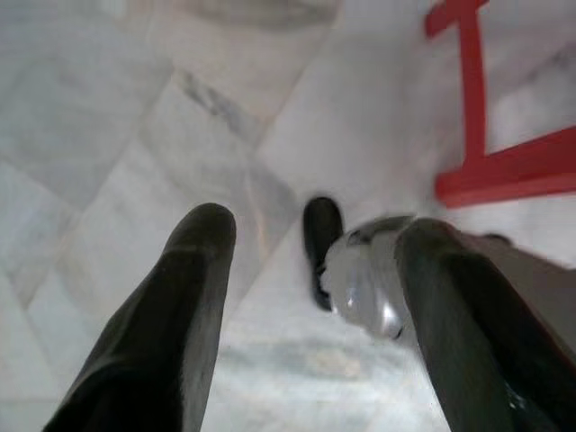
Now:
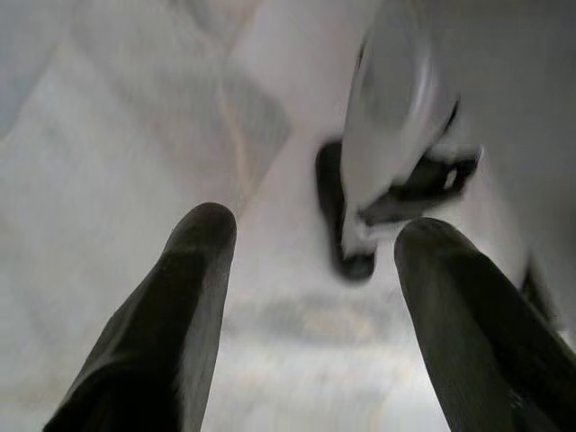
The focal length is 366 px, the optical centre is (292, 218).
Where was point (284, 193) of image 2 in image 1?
[293, 259]
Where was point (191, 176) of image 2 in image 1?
hidden
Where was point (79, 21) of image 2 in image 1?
[143, 125]
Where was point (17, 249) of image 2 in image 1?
[90, 294]
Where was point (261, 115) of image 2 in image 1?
[277, 199]
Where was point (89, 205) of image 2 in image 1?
[145, 263]
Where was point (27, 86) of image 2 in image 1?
[103, 173]
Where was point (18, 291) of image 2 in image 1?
[89, 325]
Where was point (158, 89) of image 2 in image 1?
[200, 177]
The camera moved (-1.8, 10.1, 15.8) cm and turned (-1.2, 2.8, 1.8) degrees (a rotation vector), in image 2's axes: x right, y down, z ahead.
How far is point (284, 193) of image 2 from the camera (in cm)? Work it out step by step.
In image 1: (293, 259)
Lens distortion: small
Without the rotation = (293, 259) rotated by (1.2, -2.8, -1.8) degrees = (276, 252)
Parallax in y = 252 - 193 = 59 px
Pixels from centre = 252 - 218 = 34 px
Depth = (focal length · move down - pixels from centre · move ahead) / parallax = (366 · 10.1 - 34 · 15.8) / 59 = (3696.6 - 537.2) / 59 = 3159.4 / 59 = 53.5 cm
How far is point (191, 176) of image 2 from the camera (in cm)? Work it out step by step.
In image 1: hidden, so can't triangulate
Depth ≈ 53.1 cm
